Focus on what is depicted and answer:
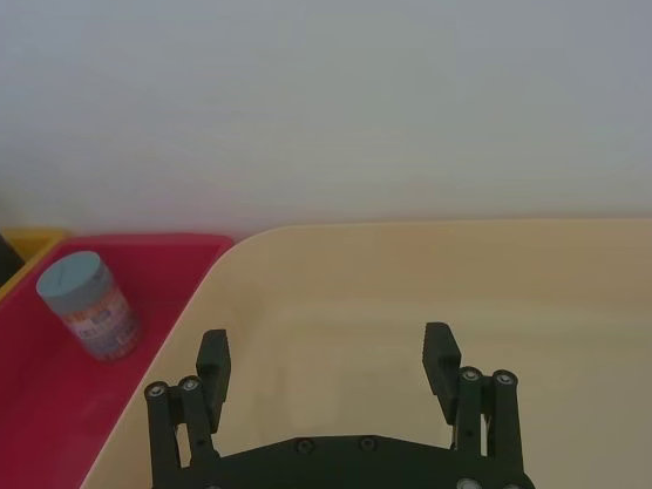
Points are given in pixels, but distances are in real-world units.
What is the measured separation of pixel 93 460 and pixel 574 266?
1.131 ft

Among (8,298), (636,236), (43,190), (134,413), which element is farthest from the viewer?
(43,190)

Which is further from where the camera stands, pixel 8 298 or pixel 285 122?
pixel 8 298

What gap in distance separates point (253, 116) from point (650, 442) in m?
0.303

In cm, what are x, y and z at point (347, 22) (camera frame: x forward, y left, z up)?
(25.3, -1.2, 12.1)

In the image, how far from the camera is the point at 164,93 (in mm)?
315

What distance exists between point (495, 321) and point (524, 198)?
0.089 metres

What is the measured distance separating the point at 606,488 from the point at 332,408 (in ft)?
0.516

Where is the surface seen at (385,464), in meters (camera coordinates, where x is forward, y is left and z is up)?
(0.107, -0.014, -0.052)

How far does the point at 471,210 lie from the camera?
0.322 metres

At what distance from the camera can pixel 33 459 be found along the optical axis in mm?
310

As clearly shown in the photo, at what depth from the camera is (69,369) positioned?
1.208 feet

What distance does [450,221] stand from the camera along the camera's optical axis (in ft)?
0.993

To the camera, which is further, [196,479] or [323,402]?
[323,402]

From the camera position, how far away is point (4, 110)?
36.0 centimetres

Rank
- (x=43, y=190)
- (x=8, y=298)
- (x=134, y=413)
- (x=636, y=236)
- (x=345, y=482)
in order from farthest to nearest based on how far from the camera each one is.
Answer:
1. (x=43, y=190)
2. (x=8, y=298)
3. (x=636, y=236)
4. (x=134, y=413)
5. (x=345, y=482)

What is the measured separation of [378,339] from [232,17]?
23.5 cm

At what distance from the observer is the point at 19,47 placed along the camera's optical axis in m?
0.320

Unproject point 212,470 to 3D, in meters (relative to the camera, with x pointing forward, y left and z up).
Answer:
(0.107, 0.027, -0.054)

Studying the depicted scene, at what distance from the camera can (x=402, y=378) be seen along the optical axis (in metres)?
0.314

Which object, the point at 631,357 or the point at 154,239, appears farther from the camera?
the point at 154,239

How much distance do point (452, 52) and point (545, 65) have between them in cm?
4.9

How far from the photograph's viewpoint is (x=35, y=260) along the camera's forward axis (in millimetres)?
386
